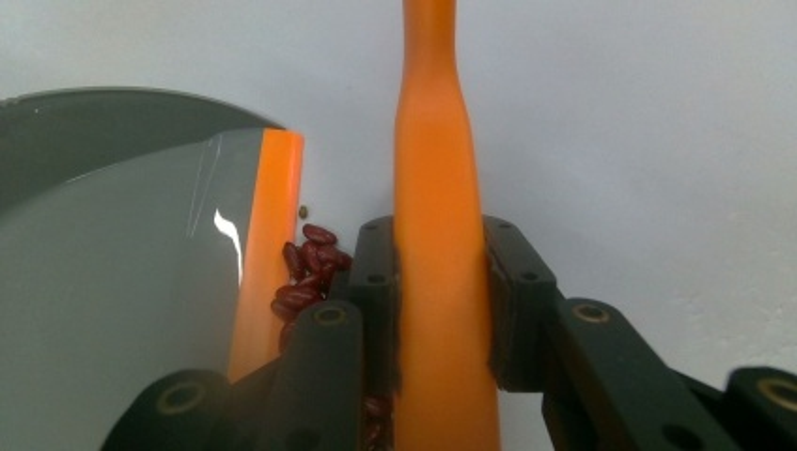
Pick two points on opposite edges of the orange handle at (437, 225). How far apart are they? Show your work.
Physical size ≈ 2.1 cm
Edges: (395, 225), (482, 225)
Size in pixels = 482 - 395 = 87 px
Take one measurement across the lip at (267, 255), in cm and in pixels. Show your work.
Physical size ≈ 1.5 cm
Edges: (244, 252), (281, 257)
Size in pixels = sqrt((281 - 244)^2 + (257 - 252)^2) = 37 px
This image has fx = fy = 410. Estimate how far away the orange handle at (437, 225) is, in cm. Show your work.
Depth = focal length * physical size / size in pixels = 410 * 2.1 / 87 = 9.9 cm
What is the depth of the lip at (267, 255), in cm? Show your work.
Depth = focal length * physical size / size in pixels = 410 * 1.5 / 37 = 16.6 cm
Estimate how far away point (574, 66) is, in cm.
21.0
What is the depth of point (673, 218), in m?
0.176
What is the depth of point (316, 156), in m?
0.182
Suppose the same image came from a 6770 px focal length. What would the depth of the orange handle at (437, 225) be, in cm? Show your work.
Depth = focal length * physical size / size in pixels = 6770 * 2.1 / 87 = 163.4 cm
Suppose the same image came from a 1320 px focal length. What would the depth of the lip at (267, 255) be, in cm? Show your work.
Depth = focal length * physical size / size in pixels = 1320 * 1.5 / 37 = 53.5 cm
